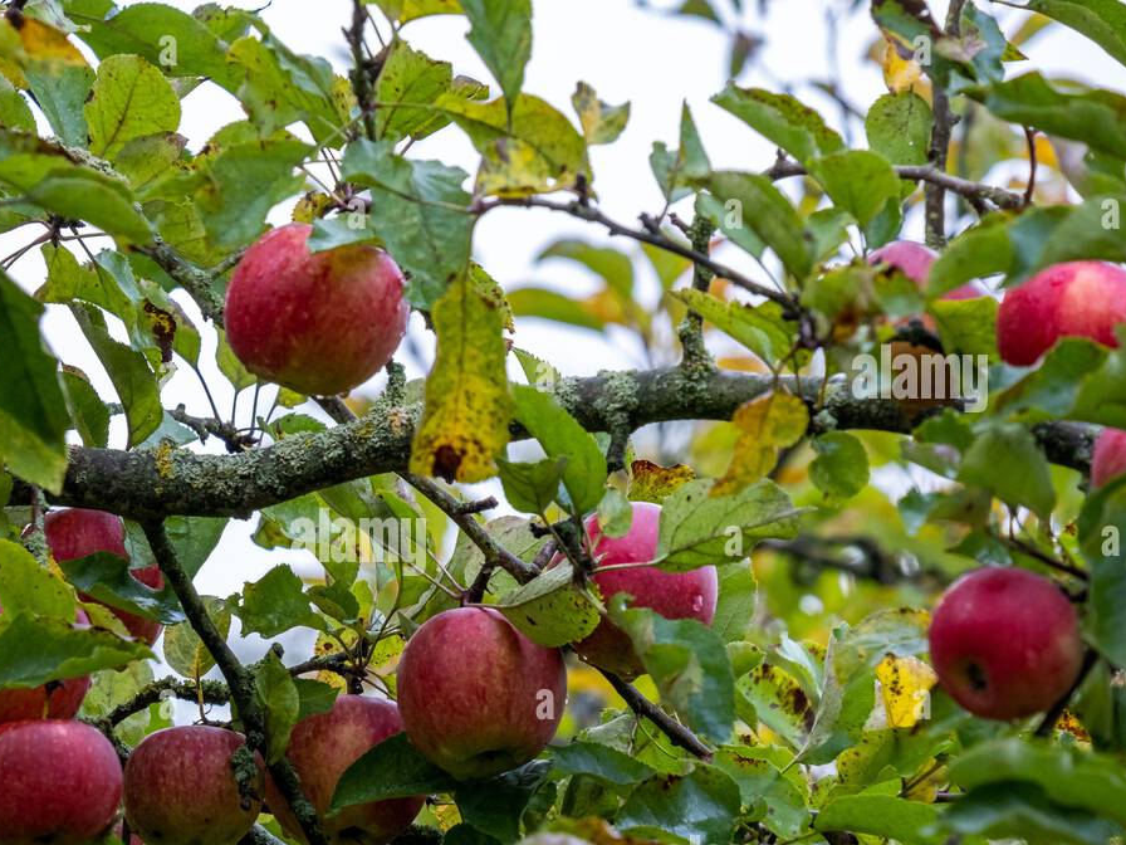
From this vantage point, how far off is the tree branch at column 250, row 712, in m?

~1.066 metres

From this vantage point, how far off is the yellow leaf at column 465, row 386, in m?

~0.899 metres

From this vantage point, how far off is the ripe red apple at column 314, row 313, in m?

~1.014 metres

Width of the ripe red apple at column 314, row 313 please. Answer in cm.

~7.5 centimetres

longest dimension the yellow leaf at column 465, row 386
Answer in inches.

~2.9 inches

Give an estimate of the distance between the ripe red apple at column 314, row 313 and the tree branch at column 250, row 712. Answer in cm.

~17.6 centimetres

